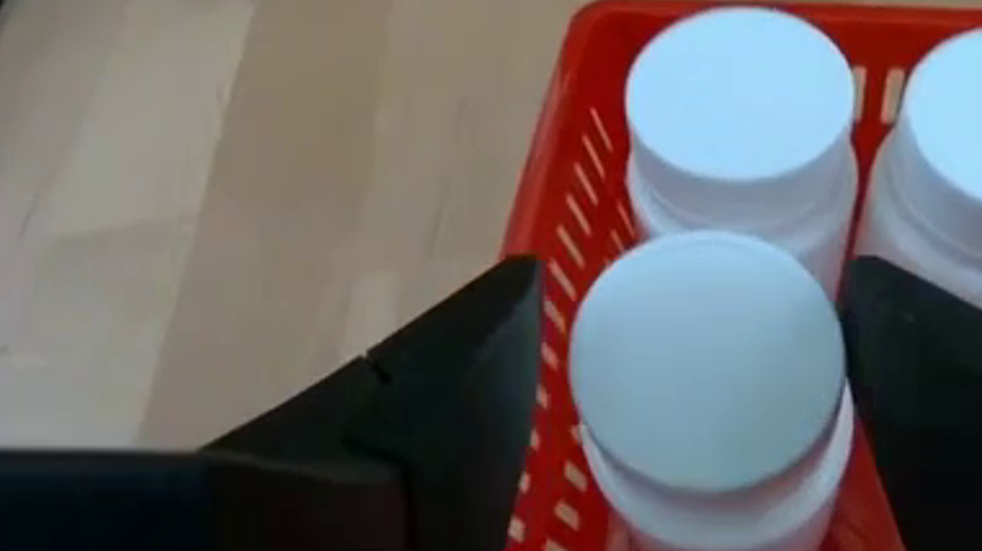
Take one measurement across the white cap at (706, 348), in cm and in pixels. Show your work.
Physical size ≈ 3.4 cm
Endpoints: (706, 233), (706, 490)
Size in pixels = 490 - 233 = 257 px
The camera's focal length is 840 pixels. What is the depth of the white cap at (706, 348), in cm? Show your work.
Distance from the camera = focal length · physical size / size in pixels = 840 · 3.4 / 257 = 11.1 cm
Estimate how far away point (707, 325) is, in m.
0.112
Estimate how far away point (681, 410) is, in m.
0.106
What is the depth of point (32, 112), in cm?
26.3
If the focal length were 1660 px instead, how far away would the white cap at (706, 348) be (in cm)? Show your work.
Distance from the camera = focal length · physical size / size in pixels = 1660 · 3.4 / 257 = 22.0 cm
